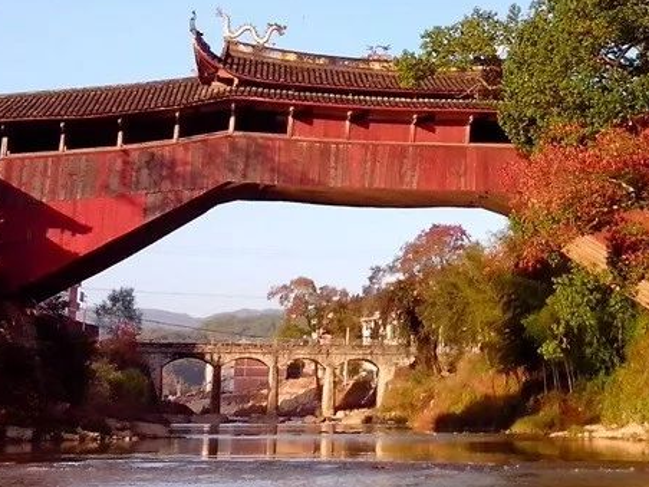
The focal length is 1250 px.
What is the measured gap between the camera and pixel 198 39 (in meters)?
31.8

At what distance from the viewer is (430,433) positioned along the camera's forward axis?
138ft

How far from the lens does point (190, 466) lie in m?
19.3

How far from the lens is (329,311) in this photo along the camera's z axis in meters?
70.7

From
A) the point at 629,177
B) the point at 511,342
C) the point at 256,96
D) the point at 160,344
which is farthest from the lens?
the point at 160,344

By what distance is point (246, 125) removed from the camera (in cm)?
3337

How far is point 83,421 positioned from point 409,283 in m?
21.8

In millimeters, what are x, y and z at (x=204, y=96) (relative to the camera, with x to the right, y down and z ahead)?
(-3089, -3805, 32709)

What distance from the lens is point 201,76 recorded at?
33.2 m

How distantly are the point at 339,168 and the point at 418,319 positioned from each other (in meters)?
21.5

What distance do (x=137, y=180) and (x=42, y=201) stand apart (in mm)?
2611

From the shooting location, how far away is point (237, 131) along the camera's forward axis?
108 ft

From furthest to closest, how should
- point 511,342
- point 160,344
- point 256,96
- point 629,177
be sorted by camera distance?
1. point 160,344
2. point 511,342
3. point 256,96
4. point 629,177

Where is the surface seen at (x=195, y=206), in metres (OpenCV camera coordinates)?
(-3.32, -1.00, 33.16)

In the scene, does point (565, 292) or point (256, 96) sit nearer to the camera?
point (565, 292)

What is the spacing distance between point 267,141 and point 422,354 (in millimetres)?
24248

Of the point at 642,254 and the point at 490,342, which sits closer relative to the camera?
the point at 642,254

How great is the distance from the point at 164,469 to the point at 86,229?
52.8ft

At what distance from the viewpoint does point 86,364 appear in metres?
35.8

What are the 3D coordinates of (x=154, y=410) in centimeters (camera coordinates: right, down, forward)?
(-761, 748, 5873)

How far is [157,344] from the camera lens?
232ft

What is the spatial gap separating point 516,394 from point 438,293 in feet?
14.6

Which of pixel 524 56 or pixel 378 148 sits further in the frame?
pixel 378 148
